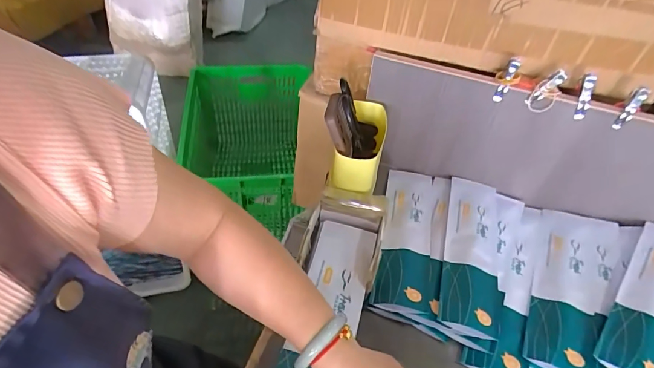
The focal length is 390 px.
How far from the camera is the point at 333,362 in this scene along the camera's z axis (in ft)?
1.168

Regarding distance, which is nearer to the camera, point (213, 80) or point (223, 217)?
point (223, 217)

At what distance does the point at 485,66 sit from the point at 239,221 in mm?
410

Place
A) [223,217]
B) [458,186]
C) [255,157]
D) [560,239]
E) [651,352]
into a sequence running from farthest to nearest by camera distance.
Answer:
[255,157], [458,186], [560,239], [651,352], [223,217]

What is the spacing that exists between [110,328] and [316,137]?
54.9 centimetres

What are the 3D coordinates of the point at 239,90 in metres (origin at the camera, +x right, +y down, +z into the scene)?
(-0.297, -0.316, 1.312)

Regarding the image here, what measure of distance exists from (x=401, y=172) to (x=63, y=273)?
1.819 feet

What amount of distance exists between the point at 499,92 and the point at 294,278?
15.23 inches

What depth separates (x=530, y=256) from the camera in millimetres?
558

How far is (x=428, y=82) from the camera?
0.564 m

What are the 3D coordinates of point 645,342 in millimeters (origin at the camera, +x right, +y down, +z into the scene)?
(361, 180, 440)

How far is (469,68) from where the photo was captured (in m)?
0.555

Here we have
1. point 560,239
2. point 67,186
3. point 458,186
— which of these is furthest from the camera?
point 458,186

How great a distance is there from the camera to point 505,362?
1.481 feet

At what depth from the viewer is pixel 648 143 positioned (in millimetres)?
503

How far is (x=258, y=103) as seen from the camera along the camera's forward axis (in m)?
1.331

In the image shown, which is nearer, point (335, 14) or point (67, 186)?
point (67, 186)

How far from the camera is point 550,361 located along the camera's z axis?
0.447 meters

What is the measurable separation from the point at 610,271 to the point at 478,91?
0.304 metres

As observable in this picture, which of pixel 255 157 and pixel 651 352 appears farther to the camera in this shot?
pixel 255 157

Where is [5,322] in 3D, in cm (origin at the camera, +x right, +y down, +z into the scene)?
(-15.6, 6.7, 18.8)

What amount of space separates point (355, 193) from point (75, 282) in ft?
1.261

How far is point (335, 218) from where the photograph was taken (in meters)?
0.567
